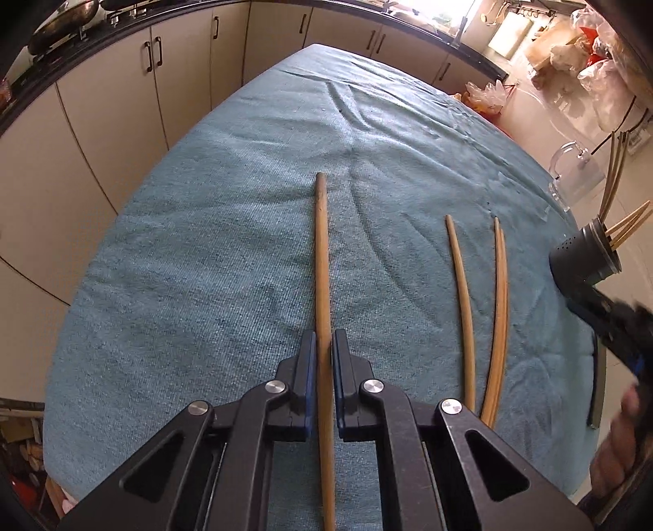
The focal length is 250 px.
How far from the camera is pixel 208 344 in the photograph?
0.113 metres

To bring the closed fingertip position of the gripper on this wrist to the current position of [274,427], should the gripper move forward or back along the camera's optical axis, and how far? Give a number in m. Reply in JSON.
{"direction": "back", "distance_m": 0.065}

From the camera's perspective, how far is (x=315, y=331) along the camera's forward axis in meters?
0.131

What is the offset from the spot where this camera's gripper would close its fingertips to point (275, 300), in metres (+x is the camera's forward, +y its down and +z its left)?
(0.002, -0.020, 0.026)

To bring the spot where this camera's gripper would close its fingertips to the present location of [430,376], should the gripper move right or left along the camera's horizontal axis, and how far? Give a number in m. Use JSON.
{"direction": "right", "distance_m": 0.066}

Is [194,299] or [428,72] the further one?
[428,72]

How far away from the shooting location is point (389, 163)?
0.208 m

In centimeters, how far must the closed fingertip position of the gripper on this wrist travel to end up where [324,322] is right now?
0.9

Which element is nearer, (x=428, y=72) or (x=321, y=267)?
(x=321, y=267)

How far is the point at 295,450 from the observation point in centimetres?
10.1

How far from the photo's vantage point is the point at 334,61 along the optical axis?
312mm

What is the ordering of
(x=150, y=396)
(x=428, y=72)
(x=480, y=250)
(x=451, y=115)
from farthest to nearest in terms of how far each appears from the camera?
(x=428, y=72) > (x=451, y=115) > (x=480, y=250) > (x=150, y=396)

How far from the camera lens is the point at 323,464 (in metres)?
0.099

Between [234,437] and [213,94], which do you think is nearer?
[234,437]

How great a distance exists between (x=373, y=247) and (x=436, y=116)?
0.294m

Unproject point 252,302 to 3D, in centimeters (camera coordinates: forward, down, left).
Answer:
(12.8, 1.6, 3.8)

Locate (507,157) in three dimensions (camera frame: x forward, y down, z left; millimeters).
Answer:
(330, -207, -332)

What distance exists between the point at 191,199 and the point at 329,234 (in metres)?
0.095

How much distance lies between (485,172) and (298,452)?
0.357m

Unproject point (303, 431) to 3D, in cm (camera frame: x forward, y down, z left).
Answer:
(6.6, 4.9, 0.6)

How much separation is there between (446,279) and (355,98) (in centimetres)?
24.1

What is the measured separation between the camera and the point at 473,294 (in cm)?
17.2

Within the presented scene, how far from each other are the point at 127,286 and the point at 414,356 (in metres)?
0.174

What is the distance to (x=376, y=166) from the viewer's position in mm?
201

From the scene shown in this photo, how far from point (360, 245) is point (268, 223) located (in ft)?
0.197

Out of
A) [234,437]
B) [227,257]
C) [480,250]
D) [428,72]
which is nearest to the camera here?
[234,437]

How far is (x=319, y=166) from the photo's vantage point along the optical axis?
0.184 m
